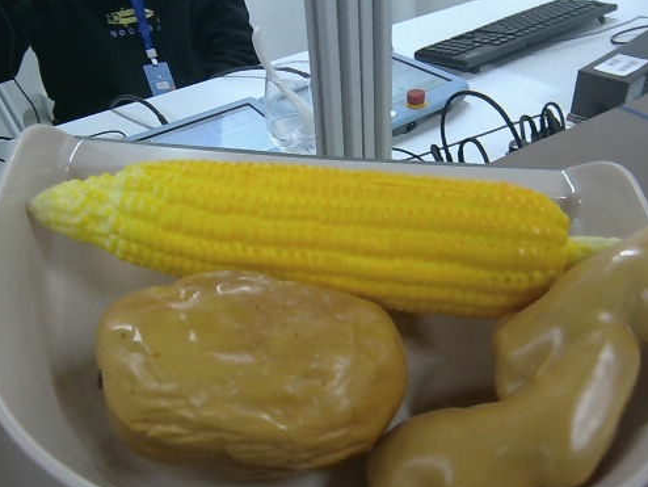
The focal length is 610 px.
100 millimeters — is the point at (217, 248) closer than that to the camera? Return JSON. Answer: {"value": false}
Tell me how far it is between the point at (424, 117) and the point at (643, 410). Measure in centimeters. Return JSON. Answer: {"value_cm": 82.7}
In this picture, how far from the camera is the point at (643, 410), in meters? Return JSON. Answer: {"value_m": 0.166}
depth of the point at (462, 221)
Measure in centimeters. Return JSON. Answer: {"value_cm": 17.7}
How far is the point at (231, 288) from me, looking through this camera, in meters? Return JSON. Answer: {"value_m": 0.167}
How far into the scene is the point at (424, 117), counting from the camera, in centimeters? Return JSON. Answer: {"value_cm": 95.5}
